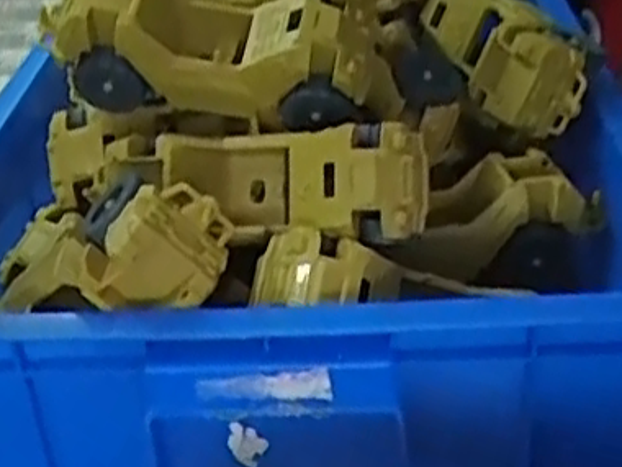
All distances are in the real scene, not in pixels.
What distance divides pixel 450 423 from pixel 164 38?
0.784 feet

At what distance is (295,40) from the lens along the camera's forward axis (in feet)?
1.569

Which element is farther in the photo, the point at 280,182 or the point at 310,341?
the point at 280,182

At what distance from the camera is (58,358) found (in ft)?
1.421

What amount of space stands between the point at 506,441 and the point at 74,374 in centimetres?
19.9

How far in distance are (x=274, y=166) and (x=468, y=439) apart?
0.161 metres

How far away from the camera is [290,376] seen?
1.378 feet

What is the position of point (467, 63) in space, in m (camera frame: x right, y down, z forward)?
(0.094, -0.102, 0.590)

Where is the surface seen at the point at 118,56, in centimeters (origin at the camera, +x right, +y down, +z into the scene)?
(-9.8, -9.0, 49.0)

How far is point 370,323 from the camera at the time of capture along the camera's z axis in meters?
0.411

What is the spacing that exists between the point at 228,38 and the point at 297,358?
0.188 metres

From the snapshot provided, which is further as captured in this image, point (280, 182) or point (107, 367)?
point (280, 182)

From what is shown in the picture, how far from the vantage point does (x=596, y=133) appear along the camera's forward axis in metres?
0.515

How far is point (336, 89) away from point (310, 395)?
155 millimetres

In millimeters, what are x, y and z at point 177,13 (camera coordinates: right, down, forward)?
(-70, -115, 507)

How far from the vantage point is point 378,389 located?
42.5 cm

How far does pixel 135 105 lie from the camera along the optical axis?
1.684 feet

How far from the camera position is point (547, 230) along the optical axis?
1.673ft

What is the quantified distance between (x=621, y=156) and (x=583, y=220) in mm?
41

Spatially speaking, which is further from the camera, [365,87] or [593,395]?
[365,87]

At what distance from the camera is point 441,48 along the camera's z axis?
60.1 centimetres
